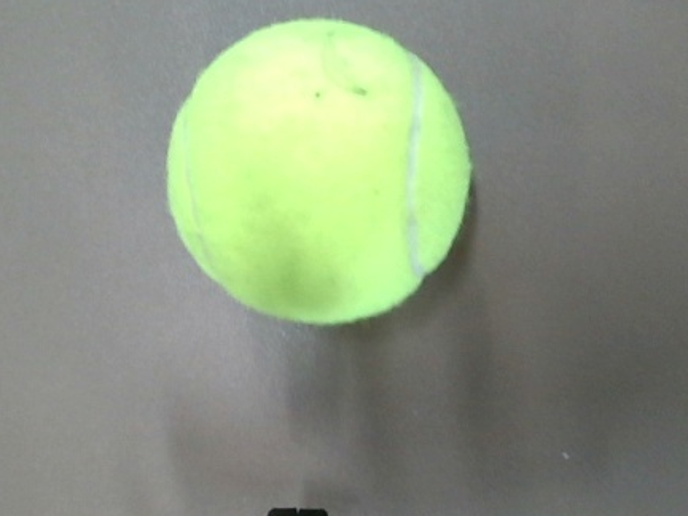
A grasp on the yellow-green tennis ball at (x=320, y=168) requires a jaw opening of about 7 centimetres.
